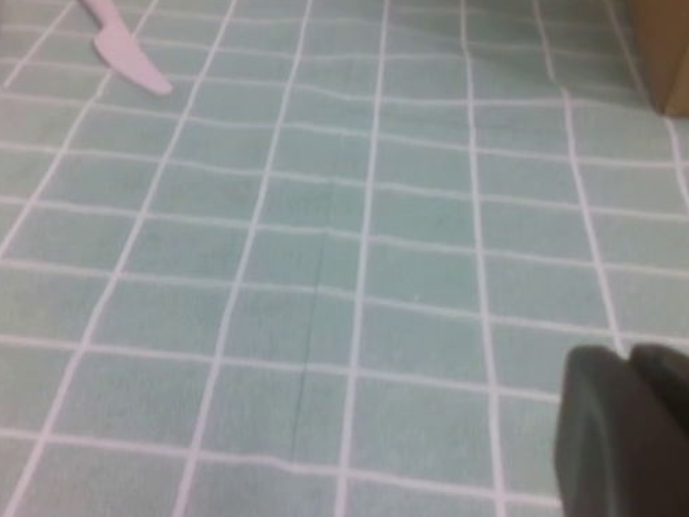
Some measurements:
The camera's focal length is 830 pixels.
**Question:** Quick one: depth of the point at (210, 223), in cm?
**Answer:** 35.1 centimetres.

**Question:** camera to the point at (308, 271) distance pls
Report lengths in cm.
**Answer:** 33.0 centimetres.

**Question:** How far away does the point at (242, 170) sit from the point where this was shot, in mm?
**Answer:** 380 millimetres.

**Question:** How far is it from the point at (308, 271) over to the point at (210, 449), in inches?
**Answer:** 3.6 inches.

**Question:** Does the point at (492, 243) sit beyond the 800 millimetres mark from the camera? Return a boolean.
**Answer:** False

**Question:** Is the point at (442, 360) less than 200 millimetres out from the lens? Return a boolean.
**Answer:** False

